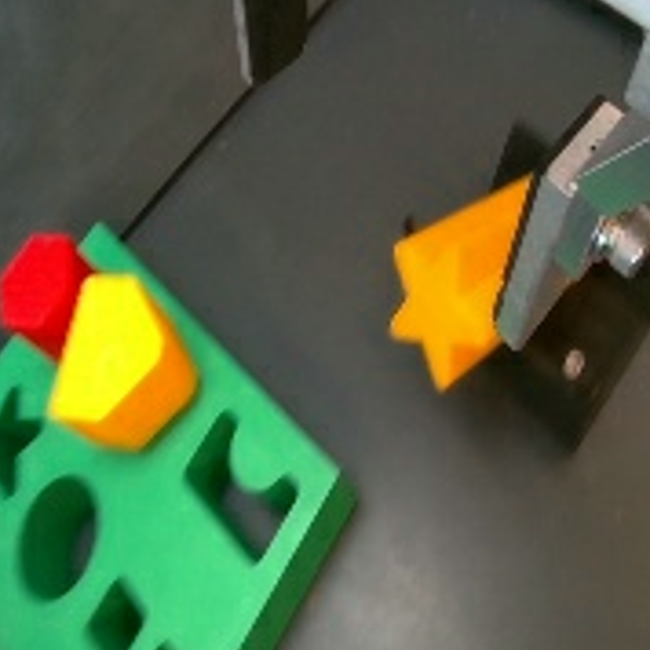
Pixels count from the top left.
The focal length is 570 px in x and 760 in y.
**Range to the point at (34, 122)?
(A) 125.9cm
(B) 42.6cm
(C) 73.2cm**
B

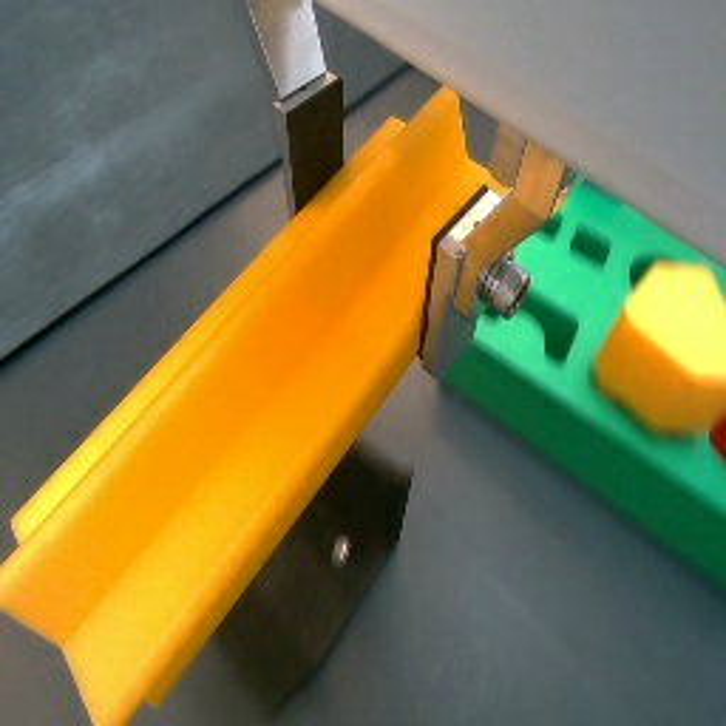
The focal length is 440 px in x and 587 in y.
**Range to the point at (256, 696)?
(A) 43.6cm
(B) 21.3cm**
B

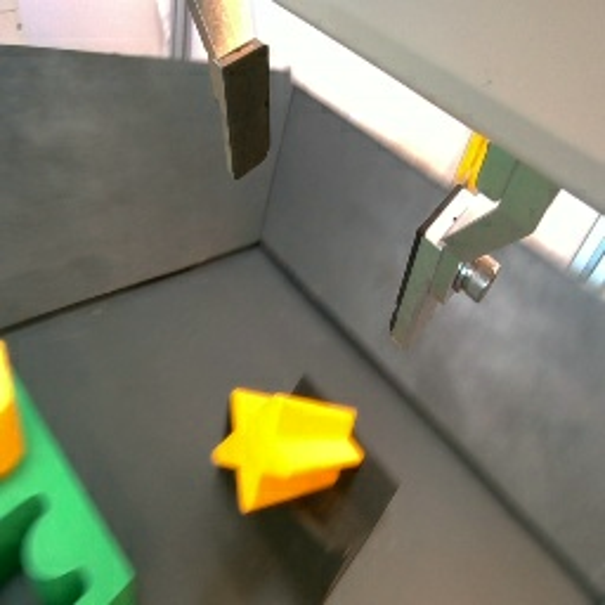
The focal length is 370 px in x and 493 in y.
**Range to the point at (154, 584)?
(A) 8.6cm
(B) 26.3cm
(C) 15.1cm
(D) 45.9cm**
B

